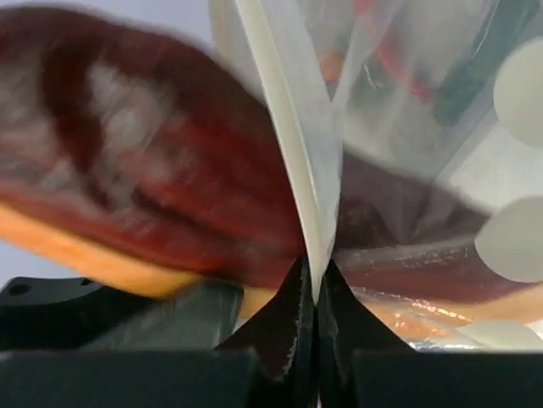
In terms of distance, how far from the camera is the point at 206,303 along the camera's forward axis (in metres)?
0.155

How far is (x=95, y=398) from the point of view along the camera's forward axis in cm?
3.4

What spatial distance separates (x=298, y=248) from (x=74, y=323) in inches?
4.36

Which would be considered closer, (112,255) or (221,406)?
(221,406)

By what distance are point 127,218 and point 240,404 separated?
121mm

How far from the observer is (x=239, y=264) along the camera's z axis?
0.156 metres

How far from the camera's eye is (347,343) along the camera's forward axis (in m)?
0.082

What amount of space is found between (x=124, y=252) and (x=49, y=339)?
9.1 centimetres

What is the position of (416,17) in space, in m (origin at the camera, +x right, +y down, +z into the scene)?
(0.108, -0.138, 0.347)

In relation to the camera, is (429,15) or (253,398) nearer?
(253,398)

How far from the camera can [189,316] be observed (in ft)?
0.508

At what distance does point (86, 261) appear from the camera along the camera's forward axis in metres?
0.152

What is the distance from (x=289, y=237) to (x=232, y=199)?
22mm

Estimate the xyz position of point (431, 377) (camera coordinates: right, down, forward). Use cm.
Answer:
(1.1, 1.2, 3.2)

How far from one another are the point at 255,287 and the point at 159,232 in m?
0.036

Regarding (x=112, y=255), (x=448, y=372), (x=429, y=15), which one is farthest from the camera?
(x=429, y=15)

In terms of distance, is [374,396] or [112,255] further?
[112,255]

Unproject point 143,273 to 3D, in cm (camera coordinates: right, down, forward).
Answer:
(-4.0, 2.2, 15.6)

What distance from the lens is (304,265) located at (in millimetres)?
135

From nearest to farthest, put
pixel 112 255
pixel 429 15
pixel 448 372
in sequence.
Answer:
pixel 448 372, pixel 112 255, pixel 429 15

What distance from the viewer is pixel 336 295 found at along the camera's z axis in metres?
0.107

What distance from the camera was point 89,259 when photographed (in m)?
0.151
